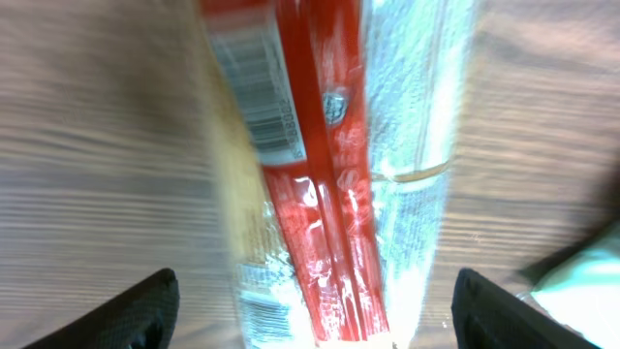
horizontal and vertical fingertip correction for the long red-labelled package at 285,42: 0 cm to the left and 7 cm up
